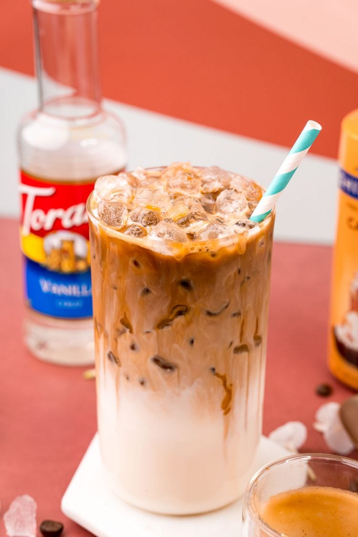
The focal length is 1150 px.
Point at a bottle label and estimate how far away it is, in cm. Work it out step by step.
Pixel: (56, 246)
Edge pixels: (49, 180), (63, 317)
Size in pixels = √((63 - 49)² + (317 - 180)²) = 138 px
True size ≈ 7.5 cm
Distance from the camera = focal length × true size / size in pixels = 1150 × 7.5 / 138 = 62.5 cm
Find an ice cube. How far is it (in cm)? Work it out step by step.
Pixel: (182, 179)
Edge pixels: (164, 170), (199, 189)
Size in pixels = √((199 - 164)² + (189 - 170)²) = 40 px
True size ≈ 1.7 cm
Distance from the camera = focal length × true size / size in pixels = 1150 × 1.7 / 40 = 48.9 cm
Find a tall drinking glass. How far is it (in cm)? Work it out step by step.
Pixel: (178, 333)
Edge pixels: (178, 167), (181, 513)
Size in pixels = √((181 - 178)² + (513 - 167)²) = 346 px
True size ≈ 14.7 cm
Distance from the camera = focal length × true size / size in pixels = 1150 × 14.7 / 346 = 48.9 cm
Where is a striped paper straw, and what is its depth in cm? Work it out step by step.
Pixel: (287, 171)
Edge pixels: (254, 221), (315, 122)
Size in pixels = √((315 - 254)² + (221 - 122)²) = 116 px
True size ≈ 4.7 cm
Distance from the camera = focal length × true size / size in pixels = 1150 × 4.7 / 116 = 46.6 cm
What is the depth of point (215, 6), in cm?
78.2
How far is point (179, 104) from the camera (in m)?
0.841
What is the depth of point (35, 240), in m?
0.629
